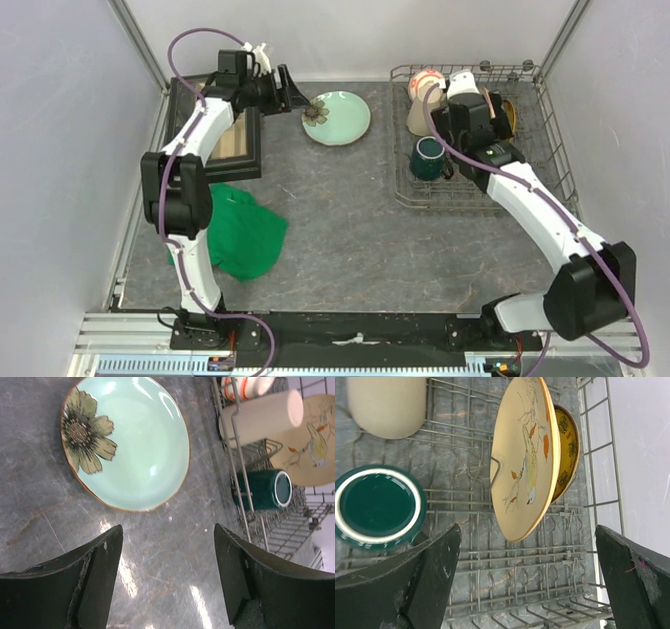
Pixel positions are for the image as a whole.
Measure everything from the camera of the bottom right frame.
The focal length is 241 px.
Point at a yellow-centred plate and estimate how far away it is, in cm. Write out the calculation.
Location: (569, 447)
Endpoints: (564, 491), (567, 410)
Size in pixels = sqrt((567 - 564)^2 + (491 - 410)^2) = 81 px
Physical size: about 10.4 cm
Depth = focal length * physical size / size in pixels = 241 * 10.4 / 81 = 30.9 cm
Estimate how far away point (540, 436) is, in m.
0.263
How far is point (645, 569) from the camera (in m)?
0.086
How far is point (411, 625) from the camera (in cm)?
8.8
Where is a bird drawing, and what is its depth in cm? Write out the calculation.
Location: (531, 472)
Endpoints: (529, 432), (530, 503)
Size in pixels = sqrt((530 - 529)^2 + (503 - 432)^2) = 71 px
Physical size: about 8.7 cm
Depth = focal length * physical size / size in pixels = 241 * 8.7 / 71 = 29.5 cm
